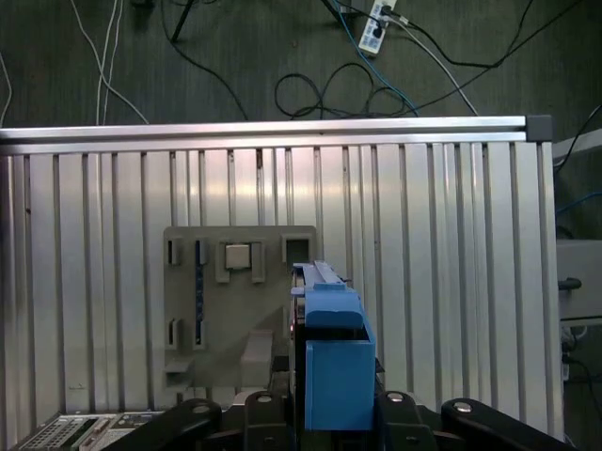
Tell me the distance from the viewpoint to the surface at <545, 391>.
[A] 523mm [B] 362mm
A
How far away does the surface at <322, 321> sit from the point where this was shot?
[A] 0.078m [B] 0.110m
B
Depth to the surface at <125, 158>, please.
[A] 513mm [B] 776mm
A
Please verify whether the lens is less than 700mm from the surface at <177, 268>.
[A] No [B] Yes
B
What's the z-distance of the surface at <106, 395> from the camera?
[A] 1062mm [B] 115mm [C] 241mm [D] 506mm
D
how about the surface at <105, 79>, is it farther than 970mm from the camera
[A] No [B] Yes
B
